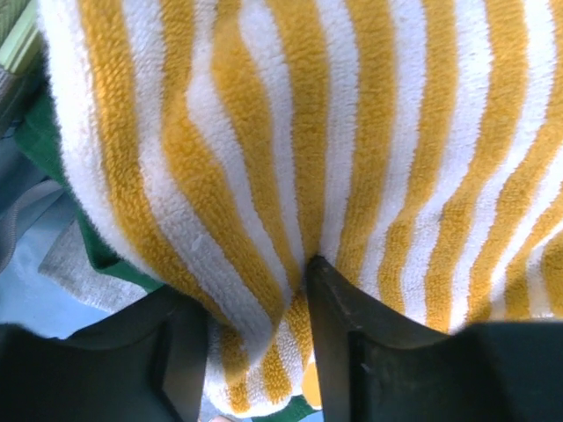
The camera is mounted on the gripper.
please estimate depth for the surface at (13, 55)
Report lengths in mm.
That's 77 millimeters.
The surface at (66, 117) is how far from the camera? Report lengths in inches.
Depth: 3.0 inches.
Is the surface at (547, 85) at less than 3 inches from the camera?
nope
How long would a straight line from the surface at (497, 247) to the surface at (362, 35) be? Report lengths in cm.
About 9.3 centimeters apart.
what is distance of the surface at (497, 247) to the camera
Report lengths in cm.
Close to 13.8 centimeters.
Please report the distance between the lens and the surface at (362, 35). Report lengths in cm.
8.8 centimeters, roughly.
